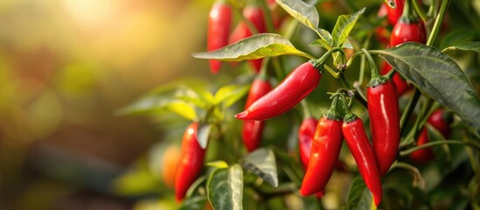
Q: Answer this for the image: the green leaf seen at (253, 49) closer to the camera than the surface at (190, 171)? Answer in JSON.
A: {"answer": true}
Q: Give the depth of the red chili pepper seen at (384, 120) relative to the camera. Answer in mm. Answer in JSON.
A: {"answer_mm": 548}
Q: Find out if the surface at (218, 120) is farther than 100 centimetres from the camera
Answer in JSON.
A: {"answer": false}
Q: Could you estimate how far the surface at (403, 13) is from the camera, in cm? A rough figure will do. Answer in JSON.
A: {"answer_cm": 59}
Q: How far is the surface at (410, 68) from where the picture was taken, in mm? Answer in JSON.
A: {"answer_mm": 523}
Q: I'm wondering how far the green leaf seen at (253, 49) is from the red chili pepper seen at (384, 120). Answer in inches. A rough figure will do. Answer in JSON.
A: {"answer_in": 4}
